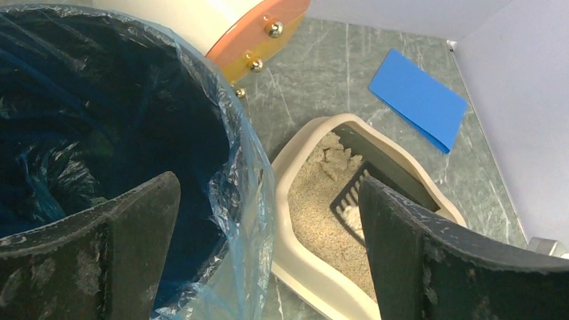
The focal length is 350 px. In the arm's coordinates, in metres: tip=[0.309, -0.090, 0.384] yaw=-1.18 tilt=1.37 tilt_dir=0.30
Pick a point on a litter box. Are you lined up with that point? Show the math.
Litter box: pixel (319, 283)
Going straight down, the gripper lands at: (210, 227)
Gap right in the picture ≈ 0.185 m
Gap up in the picture ≈ -0.020 m
Picture right, in the arm's axes = (cos(yaw), sin(yaw)) = (cos(-1.18), sin(-1.18)) = (0.381, -0.925)
Picture up, in the arm's axes = (-sin(yaw), cos(yaw)) = (0.925, 0.381)
Move = gap right × picture right + gap up × picture up = 0.185 × (0.381, -0.925) + (-0.020) × (0.925, 0.381) = (0.052, -0.179) m
Goal = tip + move = (0.309, -0.090) + (0.052, -0.179) = (0.361, -0.269) m
Length of the move = √(0.052² + (-0.179)²) = 0.186 m
Lined up (within 0.02 m)? 0.186 ≥ 0.02, so no
